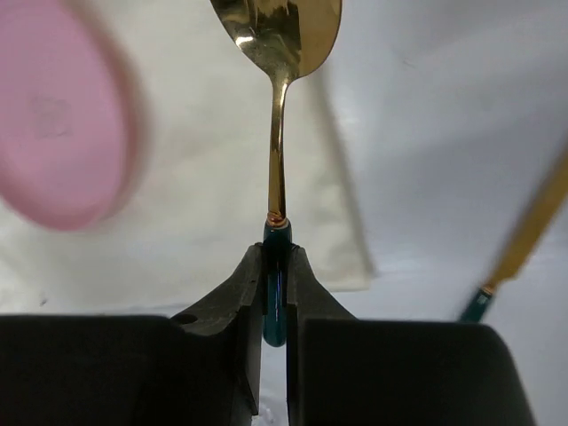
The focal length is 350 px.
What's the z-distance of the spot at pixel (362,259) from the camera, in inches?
Its depth is about 10 in.
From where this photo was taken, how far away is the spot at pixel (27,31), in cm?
The spot at pixel (27,31) sits about 28 cm away.
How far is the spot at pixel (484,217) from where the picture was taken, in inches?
8 in.
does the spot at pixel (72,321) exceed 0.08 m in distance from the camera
no
